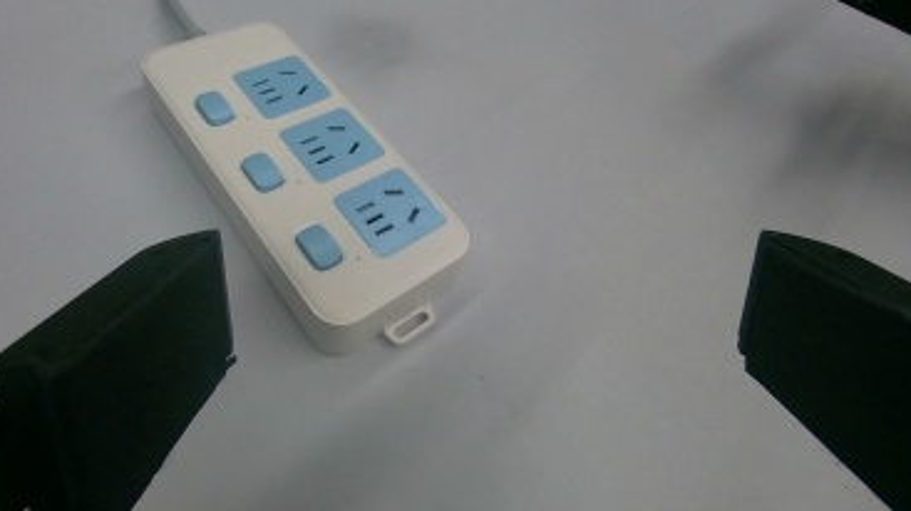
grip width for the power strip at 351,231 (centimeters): 7
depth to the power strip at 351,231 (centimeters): 21
